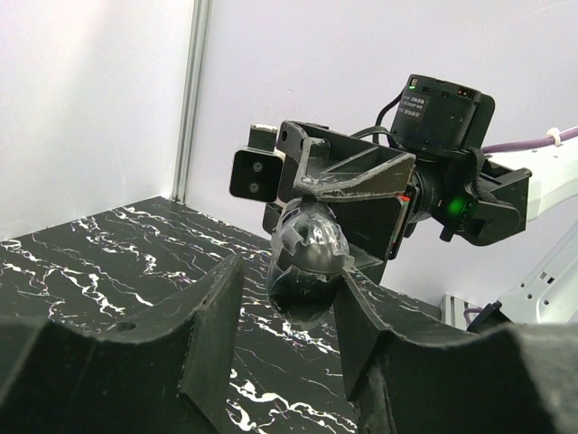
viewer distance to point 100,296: 53.2cm
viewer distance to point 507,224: 29.5cm
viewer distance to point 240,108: 85.0cm
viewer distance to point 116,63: 67.7cm
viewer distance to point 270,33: 77.6cm
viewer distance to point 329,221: 12.3cm
